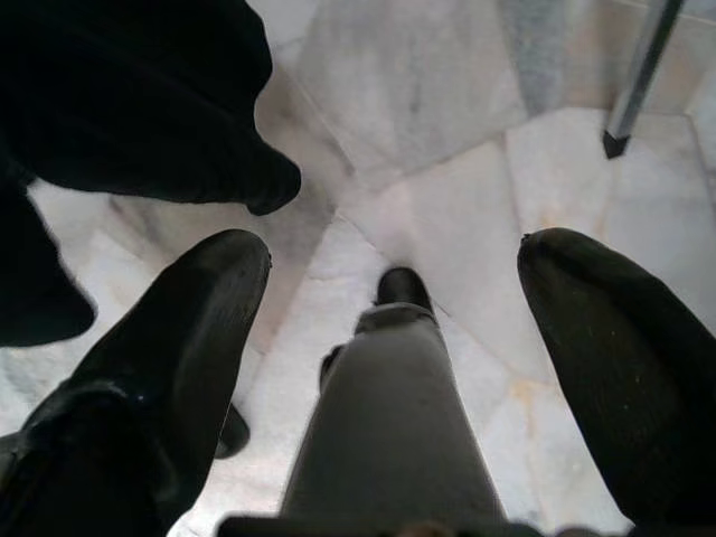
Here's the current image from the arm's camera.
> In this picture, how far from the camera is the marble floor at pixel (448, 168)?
57.1 centimetres
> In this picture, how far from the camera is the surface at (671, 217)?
54.5 centimetres
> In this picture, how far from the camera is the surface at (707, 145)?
53.1 centimetres
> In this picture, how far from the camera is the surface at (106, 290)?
63.3 centimetres
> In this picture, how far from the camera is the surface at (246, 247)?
9.3 centimetres
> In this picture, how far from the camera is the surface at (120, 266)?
62.8 centimetres
